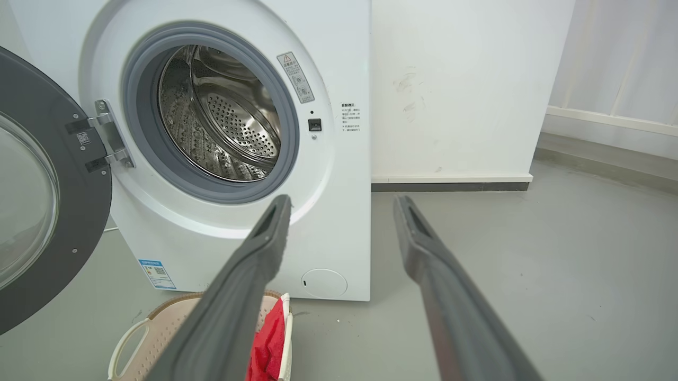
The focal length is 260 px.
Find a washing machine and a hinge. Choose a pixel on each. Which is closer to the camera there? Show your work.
Washing machine: pixel (184, 105), depth ≈ 79.4 cm
Hinge: pixel (102, 122), depth ≈ 49.2 cm
Compare the depths: 49.2 < 79.4
Closer to the camera: hinge
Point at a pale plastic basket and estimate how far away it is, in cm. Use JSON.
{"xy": [161, 324], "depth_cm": 53.7}
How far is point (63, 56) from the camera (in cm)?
43.3
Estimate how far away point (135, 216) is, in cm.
60.3
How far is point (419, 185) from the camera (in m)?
1.13
